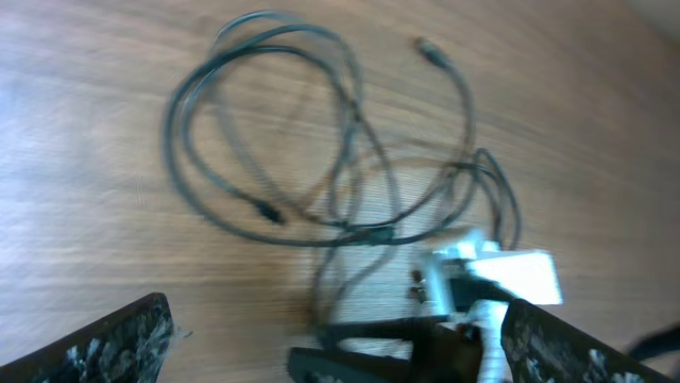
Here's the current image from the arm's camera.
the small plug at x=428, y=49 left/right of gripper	right
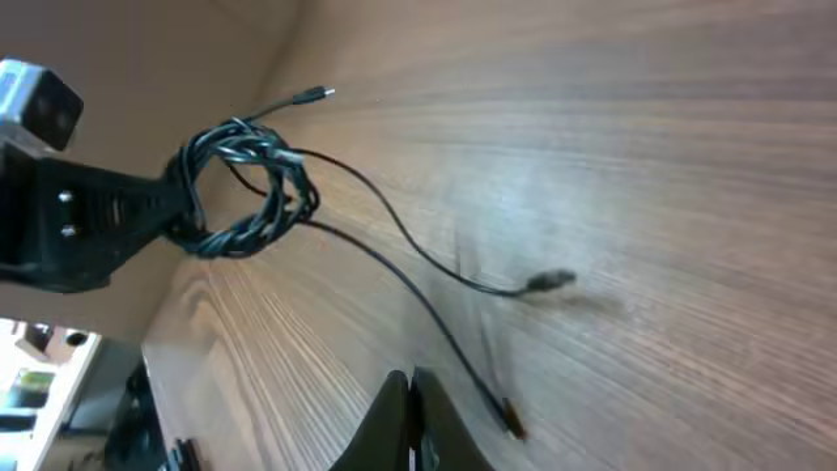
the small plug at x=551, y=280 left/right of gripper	right
